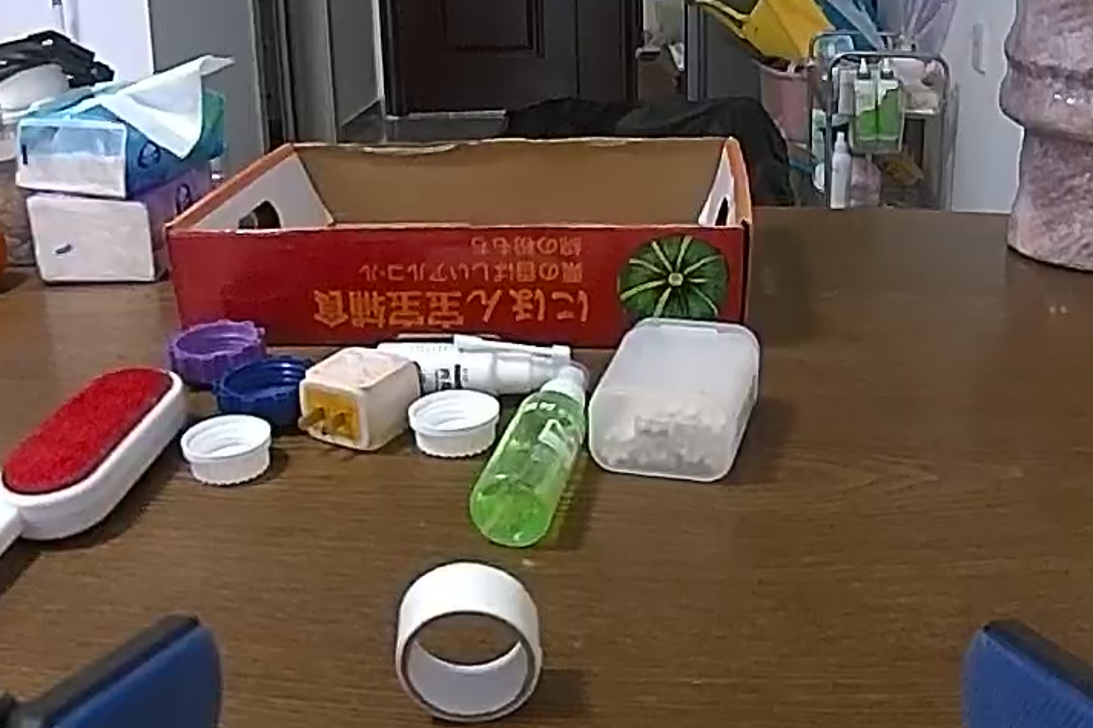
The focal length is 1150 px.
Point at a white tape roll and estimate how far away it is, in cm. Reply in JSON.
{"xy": [495, 688], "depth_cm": 35.2}
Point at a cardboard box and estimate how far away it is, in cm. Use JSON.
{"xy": [528, 238], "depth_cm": 61.1}
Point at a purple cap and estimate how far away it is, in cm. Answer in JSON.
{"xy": [204, 349], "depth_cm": 61.3}
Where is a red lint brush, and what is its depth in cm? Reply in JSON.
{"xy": [68, 473], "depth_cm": 45.0}
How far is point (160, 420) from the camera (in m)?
0.52
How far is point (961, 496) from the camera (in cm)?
47.9
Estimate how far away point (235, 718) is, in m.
0.35
